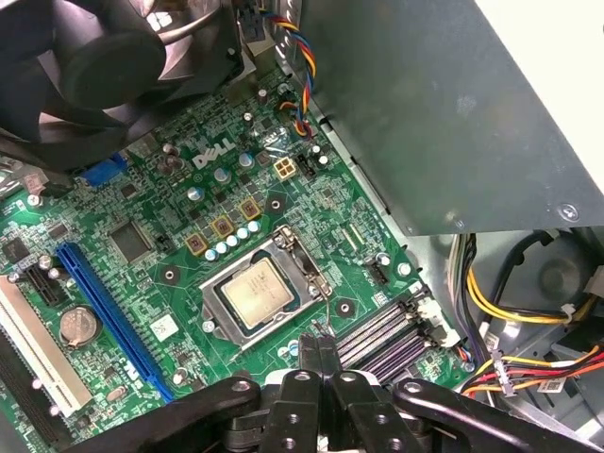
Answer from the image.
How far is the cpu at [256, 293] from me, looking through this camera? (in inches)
8.7
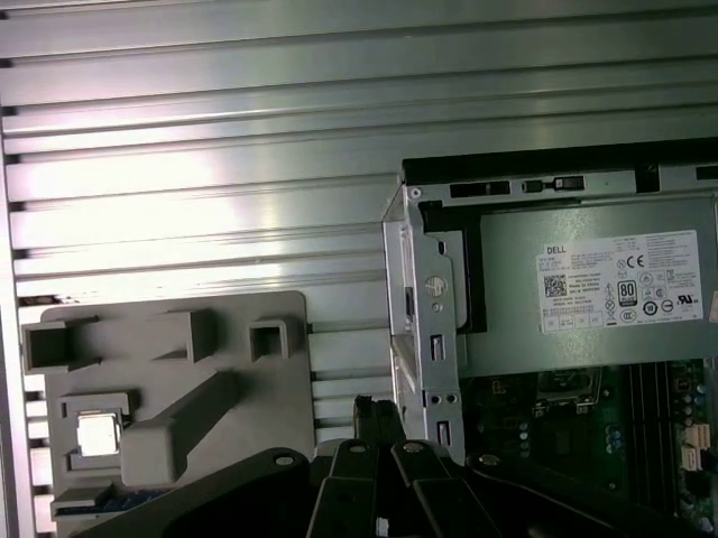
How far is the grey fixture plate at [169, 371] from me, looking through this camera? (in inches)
14.3
